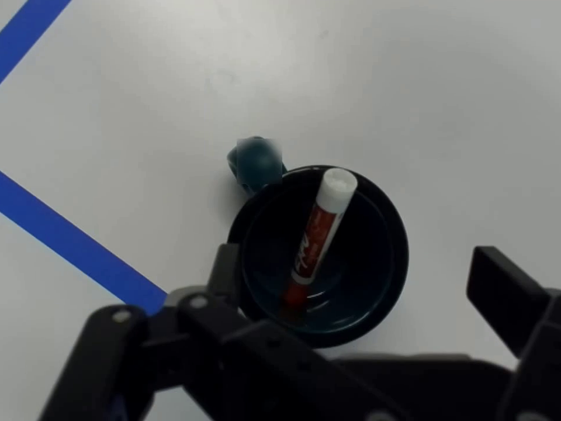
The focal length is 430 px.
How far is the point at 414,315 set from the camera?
342mm

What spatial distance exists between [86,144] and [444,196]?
0.278 metres

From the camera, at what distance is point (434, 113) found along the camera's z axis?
1.128 ft

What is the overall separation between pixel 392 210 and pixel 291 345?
169 mm

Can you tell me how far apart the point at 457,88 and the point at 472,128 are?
0.112 ft

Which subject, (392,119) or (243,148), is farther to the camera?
(392,119)

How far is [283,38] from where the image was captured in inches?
13.05

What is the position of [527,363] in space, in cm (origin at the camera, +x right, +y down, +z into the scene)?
(4.9, 3.1, 8.7)

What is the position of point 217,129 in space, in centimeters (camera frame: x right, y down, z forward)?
(-4.8, -6.2, 32.5)

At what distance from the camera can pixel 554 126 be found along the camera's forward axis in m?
0.355

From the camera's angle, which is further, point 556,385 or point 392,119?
point 392,119

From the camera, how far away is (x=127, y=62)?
31.9 cm

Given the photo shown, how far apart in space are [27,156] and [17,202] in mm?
34

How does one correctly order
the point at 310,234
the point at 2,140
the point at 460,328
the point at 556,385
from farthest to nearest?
the point at 460,328, the point at 2,140, the point at 310,234, the point at 556,385

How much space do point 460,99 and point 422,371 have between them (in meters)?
0.304

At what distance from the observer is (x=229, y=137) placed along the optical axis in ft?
1.070

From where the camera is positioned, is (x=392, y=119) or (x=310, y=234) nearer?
(x=310, y=234)

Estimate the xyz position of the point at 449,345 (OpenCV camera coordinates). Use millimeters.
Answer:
(135, 108, 345)

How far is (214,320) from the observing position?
107 mm

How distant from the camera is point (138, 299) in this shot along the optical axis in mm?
317

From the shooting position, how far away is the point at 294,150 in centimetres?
33.2

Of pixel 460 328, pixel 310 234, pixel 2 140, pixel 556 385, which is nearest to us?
pixel 556 385

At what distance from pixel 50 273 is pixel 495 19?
398mm
